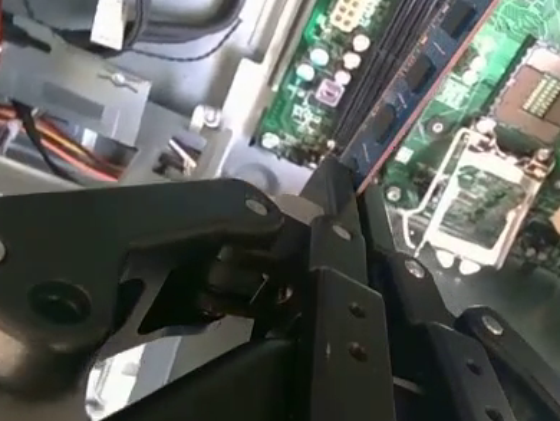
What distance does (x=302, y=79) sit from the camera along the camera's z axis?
0.27 metres

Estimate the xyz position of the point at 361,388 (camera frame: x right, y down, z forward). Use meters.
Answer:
(0.011, 0.023, 0.074)

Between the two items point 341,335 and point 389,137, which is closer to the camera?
point 341,335

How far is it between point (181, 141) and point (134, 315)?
8.04 inches

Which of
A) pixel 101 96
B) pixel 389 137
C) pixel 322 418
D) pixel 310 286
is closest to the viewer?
pixel 322 418

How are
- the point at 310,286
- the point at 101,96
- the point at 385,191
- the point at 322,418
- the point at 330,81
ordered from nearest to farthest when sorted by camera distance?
the point at 322,418
the point at 310,286
the point at 101,96
the point at 330,81
the point at 385,191

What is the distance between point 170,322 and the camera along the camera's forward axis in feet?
0.33

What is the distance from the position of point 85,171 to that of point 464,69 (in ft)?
0.64

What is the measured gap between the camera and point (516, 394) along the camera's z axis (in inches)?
3.89

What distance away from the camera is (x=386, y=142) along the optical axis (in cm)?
15.0

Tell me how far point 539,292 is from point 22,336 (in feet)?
1.01

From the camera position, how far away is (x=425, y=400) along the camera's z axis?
0.280ft

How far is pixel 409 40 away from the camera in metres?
0.25

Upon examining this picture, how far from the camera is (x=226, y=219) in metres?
0.10

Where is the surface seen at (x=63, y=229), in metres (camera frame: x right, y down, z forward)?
(-0.030, 0.003, 0.082)

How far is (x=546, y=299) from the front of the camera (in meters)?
0.31

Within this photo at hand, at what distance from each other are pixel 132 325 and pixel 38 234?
0.02 m

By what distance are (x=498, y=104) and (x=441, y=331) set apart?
203mm

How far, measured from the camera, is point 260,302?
0.11 metres

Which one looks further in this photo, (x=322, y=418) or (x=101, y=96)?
(x=101, y=96)

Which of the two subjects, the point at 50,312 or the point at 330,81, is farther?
the point at 330,81

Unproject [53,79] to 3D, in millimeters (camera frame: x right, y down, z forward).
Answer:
(-93, -54, 240)

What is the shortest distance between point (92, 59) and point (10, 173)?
58 mm
